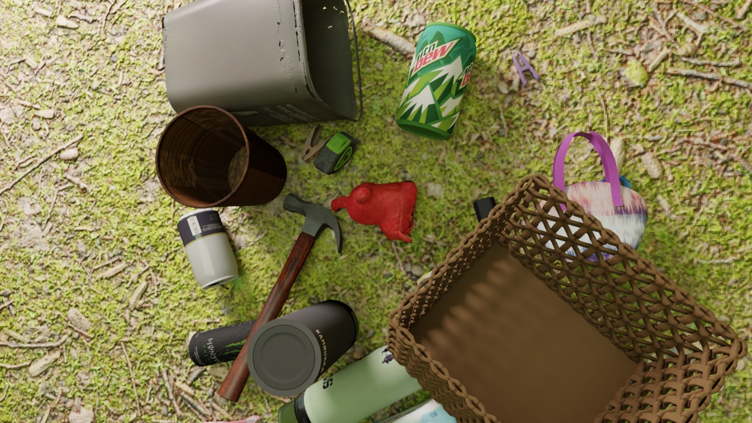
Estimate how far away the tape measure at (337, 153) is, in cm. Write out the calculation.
Opposite edges: (350, 135), (321, 171)
Actual size across the view: about 6.8 cm
Size in the image = sqrt((350 - 321)^2 + (171 - 135)^2) = 46 px
Focal length: about 540 px
Depth = focal length * actual size / size in the image = 540 * 6.8 / 46 = 79.8 cm
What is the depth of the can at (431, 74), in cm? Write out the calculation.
Opposite edges: (453, 24), (421, 135)
Actual size across the view: about 16.2 cm
Size in the image = sqrt((453 - 421)^2 + (135 - 24)^2) = 116 px
Depth = focal length * actual size / size in the image = 540 * 16.2 / 116 = 75.4 cm
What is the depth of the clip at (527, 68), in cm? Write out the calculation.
Opposite edges: (512, 54), (526, 84)
Actual size across the view: about 4.8 cm
Size in the image = sqrt((526 - 512)^2 + (84 - 54)^2) = 33 px
Depth = focal length * actual size / size in the image = 540 * 4.8 / 33 = 78.5 cm
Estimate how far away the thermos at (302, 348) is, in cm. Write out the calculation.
Opposite edges: (257, 384), (344, 303)
Actual size across the view: about 15.2 cm
Size in the image = sqrt((344 - 257)^2 + (384 - 303)^2) = 119 px
Depth = focal length * actual size / size in the image = 540 * 15.2 / 119 = 69.0 cm
